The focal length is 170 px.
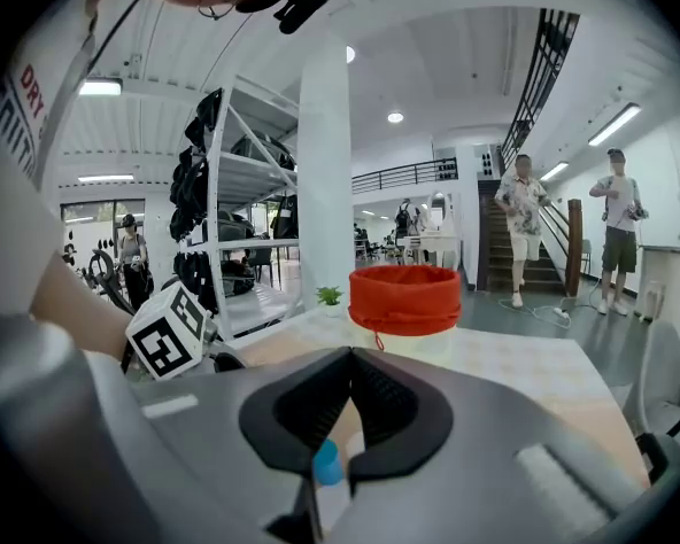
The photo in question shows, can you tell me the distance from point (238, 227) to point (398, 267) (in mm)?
1261

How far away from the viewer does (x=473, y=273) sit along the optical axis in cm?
201.8

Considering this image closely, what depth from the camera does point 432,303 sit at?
0.640ft

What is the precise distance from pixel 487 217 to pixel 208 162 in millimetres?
2767

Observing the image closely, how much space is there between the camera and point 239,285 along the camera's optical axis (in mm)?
1282

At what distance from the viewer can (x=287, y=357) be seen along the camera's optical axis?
1.169ft

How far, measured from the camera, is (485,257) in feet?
6.121

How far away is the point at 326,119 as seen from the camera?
29.57 inches

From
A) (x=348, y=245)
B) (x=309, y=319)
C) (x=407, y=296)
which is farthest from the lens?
(x=348, y=245)

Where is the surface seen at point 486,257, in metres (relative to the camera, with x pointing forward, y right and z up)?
(1.855, 1.939, 0.170)

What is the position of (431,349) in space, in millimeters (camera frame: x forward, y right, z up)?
(208, 122, -107)

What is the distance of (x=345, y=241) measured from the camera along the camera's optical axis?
3.184 feet

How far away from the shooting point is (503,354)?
26.5 cm

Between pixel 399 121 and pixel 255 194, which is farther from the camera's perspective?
pixel 399 121

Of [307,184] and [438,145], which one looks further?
[438,145]

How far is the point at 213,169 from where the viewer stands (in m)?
0.580

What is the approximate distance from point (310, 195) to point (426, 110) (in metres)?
6.608

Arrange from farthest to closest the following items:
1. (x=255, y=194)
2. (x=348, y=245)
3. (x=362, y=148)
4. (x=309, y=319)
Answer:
(x=362, y=148) > (x=255, y=194) > (x=348, y=245) > (x=309, y=319)

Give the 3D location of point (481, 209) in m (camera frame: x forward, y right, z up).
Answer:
(1.762, 1.842, 0.804)

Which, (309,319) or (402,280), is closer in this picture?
(402,280)

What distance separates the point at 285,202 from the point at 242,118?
661mm

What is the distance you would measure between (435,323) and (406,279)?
158 mm

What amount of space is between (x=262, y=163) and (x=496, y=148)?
302.04 inches
